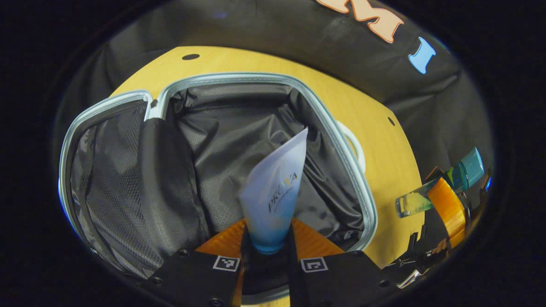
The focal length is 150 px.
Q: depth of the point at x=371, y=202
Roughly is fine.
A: About 156 mm from the camera.
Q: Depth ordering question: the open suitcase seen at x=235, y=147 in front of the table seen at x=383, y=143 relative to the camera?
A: yes
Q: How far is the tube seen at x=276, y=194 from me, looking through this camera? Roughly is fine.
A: I'd say 82 mm.
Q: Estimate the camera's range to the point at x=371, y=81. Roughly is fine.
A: It's about 480 mm away.
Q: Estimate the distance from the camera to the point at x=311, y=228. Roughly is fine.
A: Its depth is about 110 mm.
